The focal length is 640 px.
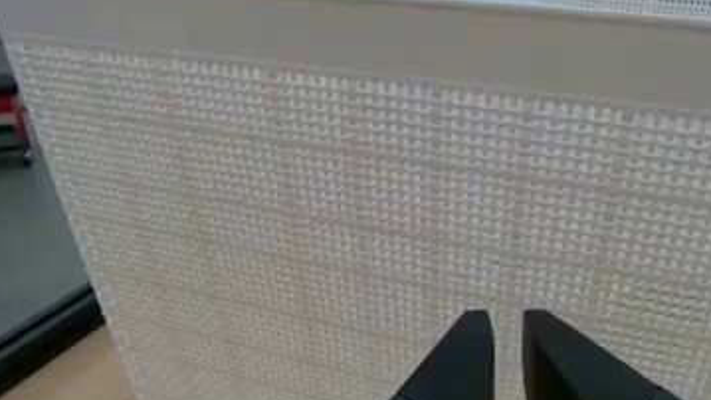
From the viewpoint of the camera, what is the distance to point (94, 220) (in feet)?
0.87

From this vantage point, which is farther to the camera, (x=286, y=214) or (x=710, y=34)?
(x=286, y=214)

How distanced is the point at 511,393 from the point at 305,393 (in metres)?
0.09

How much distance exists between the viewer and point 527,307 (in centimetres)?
19.8

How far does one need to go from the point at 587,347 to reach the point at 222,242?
0.17 metres

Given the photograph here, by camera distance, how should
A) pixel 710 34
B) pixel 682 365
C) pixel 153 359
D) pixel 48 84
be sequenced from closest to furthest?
pixel 710 34
pixel 682 365
pixel 48 84
pixel 153 359

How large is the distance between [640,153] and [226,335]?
17.7 cm

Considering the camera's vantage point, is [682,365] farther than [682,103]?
Yes

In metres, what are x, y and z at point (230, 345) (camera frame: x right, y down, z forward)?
(-0.050, 0.059, 0.267)

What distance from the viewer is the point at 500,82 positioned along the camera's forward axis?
0.17 meters

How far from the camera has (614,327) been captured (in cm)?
18.8

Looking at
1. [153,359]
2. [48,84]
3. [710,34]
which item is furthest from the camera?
[153,359]

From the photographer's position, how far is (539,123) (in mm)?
170

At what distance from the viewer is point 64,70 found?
0.762ft

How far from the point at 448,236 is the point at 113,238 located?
139mm

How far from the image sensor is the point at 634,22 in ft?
0.48

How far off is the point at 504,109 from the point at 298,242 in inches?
3.51

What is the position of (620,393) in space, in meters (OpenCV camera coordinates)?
(0.030, 0.022, 0.069)

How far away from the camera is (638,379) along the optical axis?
7.1cm

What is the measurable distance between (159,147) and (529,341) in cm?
17.1

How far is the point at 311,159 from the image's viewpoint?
0.678 ft

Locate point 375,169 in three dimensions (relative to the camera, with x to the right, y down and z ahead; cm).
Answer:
(0.7, -0.9, 19.8)

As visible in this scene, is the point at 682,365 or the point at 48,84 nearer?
the point at 682,365
